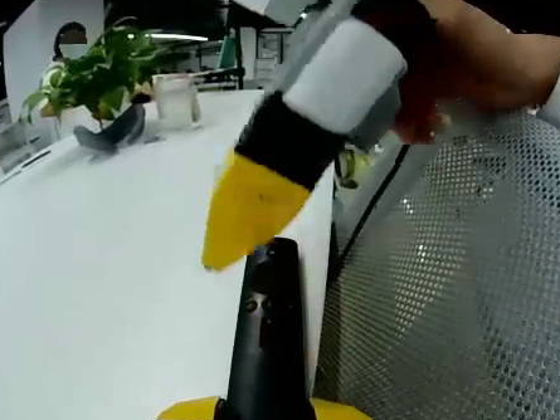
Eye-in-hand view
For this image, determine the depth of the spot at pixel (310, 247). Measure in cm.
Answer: 21.8
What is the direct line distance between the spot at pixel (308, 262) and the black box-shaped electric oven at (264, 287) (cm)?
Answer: not in this picture
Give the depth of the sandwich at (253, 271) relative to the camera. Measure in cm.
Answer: no sandwich in view
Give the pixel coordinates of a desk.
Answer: (54, 309)
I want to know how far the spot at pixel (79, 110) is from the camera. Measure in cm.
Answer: 47.8
